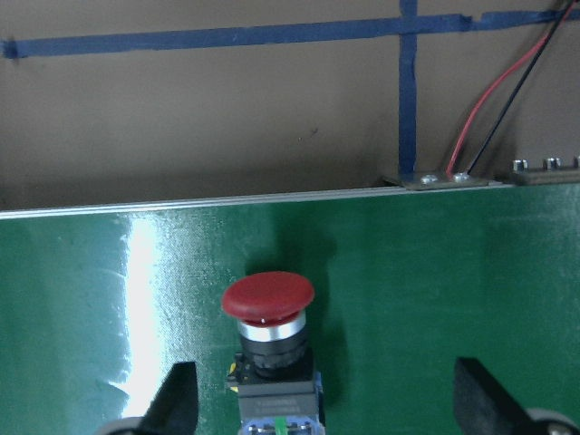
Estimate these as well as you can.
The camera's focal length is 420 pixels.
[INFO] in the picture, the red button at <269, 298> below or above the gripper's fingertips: above
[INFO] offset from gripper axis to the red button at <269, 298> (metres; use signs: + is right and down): [-0.02, -0.02]
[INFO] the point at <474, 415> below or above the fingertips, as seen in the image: below
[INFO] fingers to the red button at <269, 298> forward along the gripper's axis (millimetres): 16
